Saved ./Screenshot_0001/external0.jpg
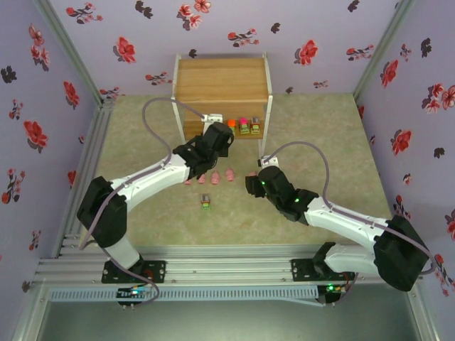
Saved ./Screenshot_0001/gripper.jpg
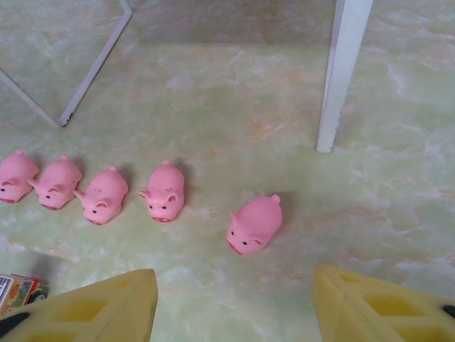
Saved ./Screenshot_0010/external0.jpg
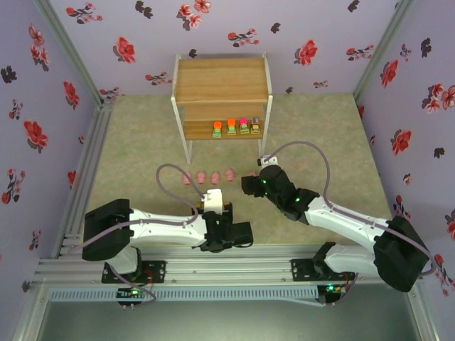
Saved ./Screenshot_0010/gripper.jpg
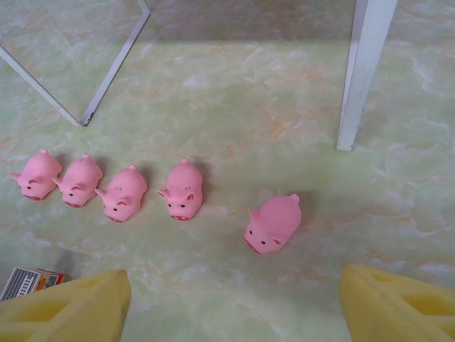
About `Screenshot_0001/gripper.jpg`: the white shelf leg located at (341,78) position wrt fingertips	64 mm right / 54 mm up / 102 mm forward
